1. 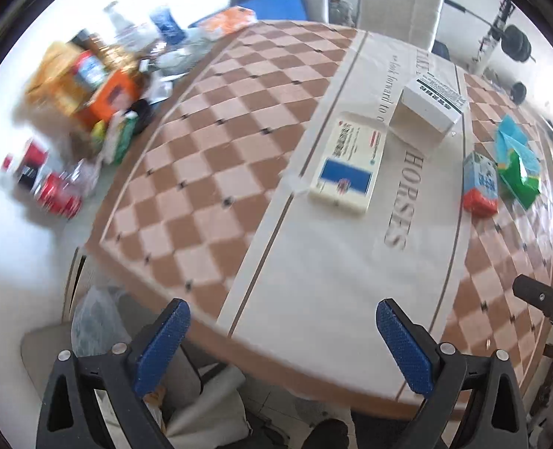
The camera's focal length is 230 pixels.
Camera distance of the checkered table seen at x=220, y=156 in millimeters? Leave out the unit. 312
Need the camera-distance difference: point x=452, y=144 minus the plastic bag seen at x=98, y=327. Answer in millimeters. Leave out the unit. -139
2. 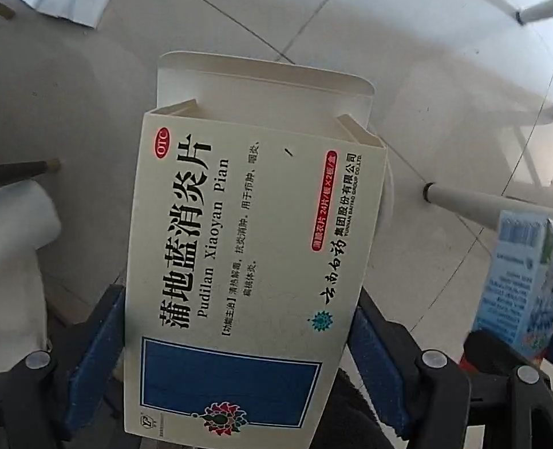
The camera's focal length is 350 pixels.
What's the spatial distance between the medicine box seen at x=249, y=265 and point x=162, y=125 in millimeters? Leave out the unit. 44
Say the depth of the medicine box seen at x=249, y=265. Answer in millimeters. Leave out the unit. 94
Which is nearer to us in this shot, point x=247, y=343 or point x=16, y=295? point x=247, y=343
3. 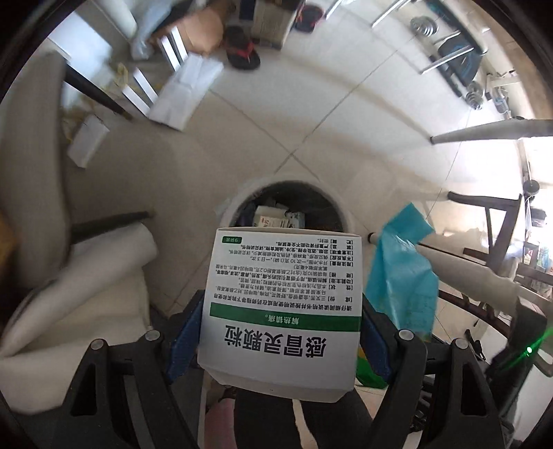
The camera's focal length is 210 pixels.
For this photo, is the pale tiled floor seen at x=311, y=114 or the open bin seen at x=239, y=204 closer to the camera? open bin
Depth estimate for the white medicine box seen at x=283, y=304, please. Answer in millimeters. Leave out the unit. 93
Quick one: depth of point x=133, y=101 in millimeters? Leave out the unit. 378
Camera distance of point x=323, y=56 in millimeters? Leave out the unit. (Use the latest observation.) 556
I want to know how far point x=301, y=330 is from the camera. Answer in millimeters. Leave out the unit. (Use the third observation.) 87
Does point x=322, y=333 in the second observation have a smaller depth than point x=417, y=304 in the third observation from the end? yes
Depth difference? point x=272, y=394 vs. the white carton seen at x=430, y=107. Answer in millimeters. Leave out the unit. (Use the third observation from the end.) 631
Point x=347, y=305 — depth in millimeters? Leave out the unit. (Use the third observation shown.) 89
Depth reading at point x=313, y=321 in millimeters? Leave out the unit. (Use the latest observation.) 88
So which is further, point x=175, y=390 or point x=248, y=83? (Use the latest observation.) point x=248, y=83
